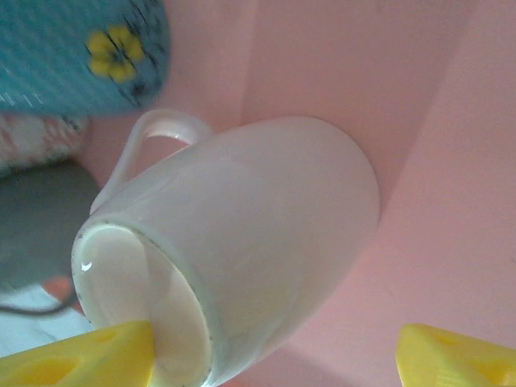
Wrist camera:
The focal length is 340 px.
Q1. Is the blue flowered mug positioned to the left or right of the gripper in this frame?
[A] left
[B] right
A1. [A]

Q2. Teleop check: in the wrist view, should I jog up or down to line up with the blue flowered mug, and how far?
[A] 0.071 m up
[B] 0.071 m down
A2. [A]

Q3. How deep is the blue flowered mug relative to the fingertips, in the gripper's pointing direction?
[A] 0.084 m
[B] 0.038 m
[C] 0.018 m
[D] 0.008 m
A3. [A]

